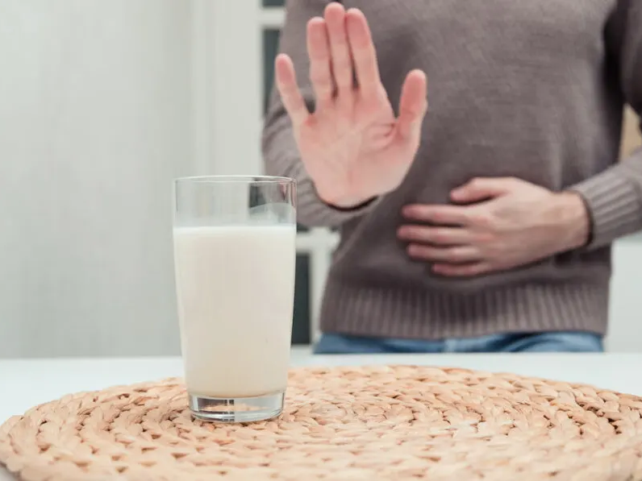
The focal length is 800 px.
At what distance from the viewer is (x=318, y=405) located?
535mm

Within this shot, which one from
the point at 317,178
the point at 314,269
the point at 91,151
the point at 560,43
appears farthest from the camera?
the point at 314,269

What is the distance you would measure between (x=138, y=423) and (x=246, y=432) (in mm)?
72

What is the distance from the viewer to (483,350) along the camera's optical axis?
3.37 ft

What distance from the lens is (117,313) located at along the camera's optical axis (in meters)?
1.46

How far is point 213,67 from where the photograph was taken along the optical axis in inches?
85.0

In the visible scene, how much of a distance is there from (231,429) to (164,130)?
1.46 meters

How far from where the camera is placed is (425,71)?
1.07 metres

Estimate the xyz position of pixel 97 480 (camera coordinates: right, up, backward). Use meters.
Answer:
(-0.10, -0.11, -0.36)

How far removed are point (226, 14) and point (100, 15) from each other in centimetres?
80

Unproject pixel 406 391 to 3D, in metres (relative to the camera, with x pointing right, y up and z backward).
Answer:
(0.06, -0.11, -0.57)

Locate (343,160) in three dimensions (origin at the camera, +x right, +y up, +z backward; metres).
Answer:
(0.02, 0.08, -0.84)

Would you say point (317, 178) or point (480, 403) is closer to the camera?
point (480, 403)

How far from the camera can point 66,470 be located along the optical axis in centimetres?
37

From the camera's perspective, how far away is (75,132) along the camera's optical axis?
1245 millimetres

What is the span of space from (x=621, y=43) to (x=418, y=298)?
0.46 metres

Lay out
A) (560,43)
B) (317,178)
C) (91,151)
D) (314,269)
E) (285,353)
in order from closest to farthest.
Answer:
(285,353) < (317,178) < (560,43) < (91,151) < (314,269)

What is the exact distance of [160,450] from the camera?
41 cm

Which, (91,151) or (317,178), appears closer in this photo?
(317,178)

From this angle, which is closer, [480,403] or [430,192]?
[480,403]

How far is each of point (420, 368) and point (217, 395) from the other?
0.23 m

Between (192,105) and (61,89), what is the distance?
941 mm

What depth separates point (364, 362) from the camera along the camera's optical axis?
0.86 metres
